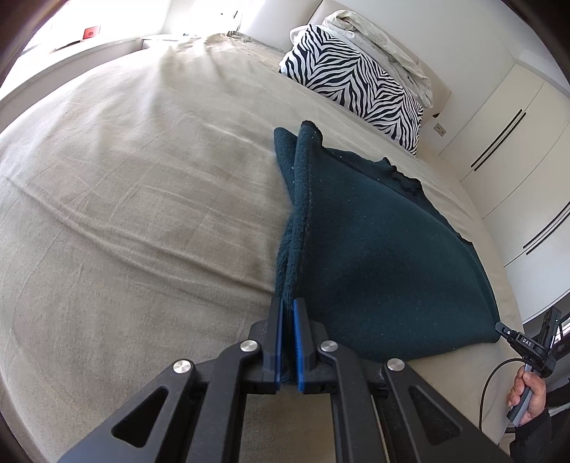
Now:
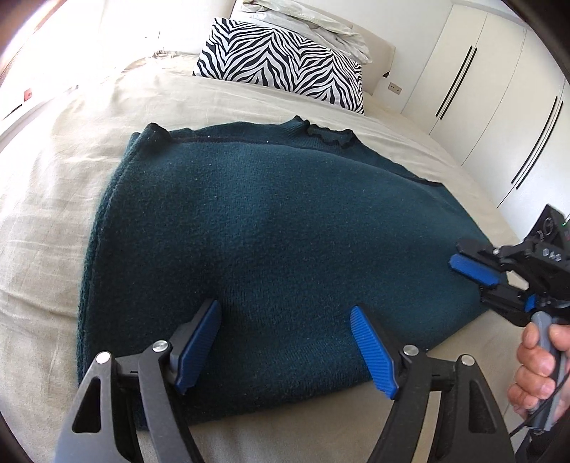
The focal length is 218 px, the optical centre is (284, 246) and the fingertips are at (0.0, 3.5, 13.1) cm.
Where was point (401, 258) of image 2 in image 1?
[449, 290]
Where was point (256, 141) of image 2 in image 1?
[369, 175]
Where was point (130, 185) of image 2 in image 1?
[317, 192]
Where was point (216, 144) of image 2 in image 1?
[349, 169]
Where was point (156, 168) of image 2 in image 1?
[324, 179]
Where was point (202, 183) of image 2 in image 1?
[353, 205]
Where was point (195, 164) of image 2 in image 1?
[344, 184]
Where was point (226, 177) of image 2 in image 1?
[364, 204]
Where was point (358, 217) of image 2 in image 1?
[430, 258]
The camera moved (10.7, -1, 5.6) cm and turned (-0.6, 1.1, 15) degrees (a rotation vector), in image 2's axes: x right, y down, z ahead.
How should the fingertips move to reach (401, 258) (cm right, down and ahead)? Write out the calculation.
Match in image 1: (449, 290)
Lens distortion: too large to triangulate
Estimated depth ~ 15.5 cm
Right of the camera ~ 9.2 cm
Down from the camera ~ 1.0 cm
From the fingertips = (right, down, depth) - fingertips = (9.2, 1.0, 15.5) - (0.0, 3.5, 13.1) = (9.2, -2.5, 2.4) cm
Between the fingers? no
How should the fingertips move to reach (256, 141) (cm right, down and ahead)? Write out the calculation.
Match in image 1: (369, 175)
Lens distortion: too large to triangulate
Estimated depth ~ 21.3 cm
Right of the camera ~ -3.1 cm
Down from the camera ~ -11.2 cm
From the fingertips = (right, down, depth) - fingertips = (-3.1, -11.2, 21.3) - (0.0, 3.5, 13.1) = (-3.1, -14.7, 8.2) cm
Between the fingers? no
